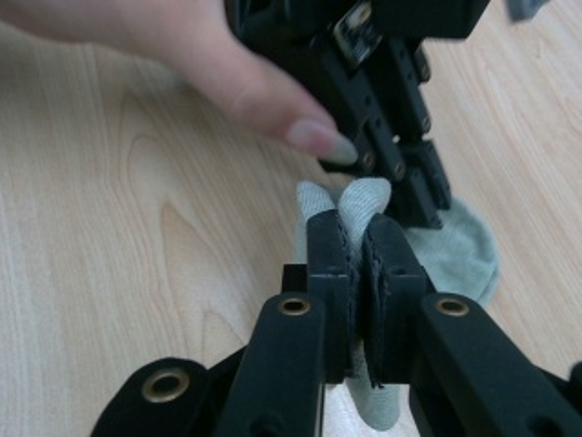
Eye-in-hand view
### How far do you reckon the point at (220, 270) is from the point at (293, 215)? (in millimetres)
46

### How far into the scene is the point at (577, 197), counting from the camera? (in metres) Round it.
0.24

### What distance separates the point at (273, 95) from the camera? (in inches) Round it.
5

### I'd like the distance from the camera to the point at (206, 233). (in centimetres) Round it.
19

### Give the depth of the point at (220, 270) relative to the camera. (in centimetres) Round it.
19

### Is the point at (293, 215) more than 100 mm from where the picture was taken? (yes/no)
Yes.

